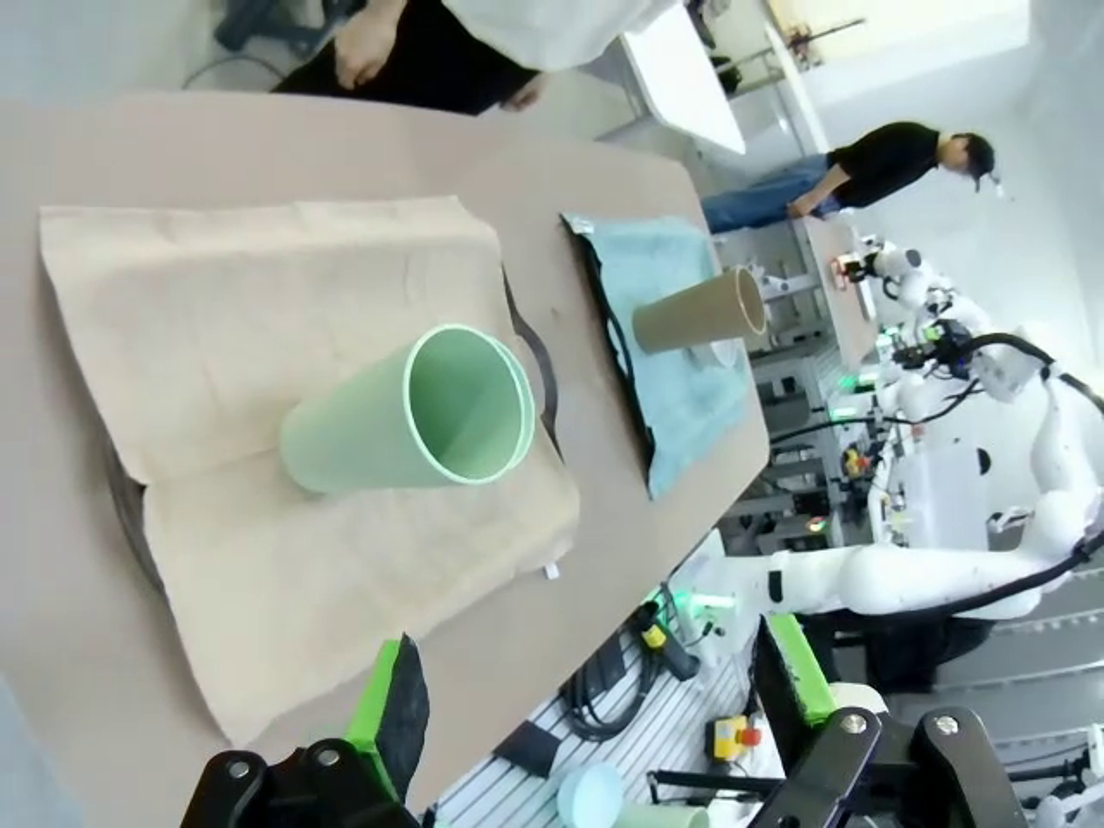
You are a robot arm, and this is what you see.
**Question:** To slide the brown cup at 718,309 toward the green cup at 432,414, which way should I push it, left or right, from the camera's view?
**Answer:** left

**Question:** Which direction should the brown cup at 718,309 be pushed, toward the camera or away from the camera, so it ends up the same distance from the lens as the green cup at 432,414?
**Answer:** toward the camera

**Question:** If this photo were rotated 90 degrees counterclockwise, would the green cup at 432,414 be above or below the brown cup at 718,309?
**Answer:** below

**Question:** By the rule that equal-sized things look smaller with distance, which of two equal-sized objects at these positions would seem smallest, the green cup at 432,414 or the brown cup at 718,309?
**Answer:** the brown cup

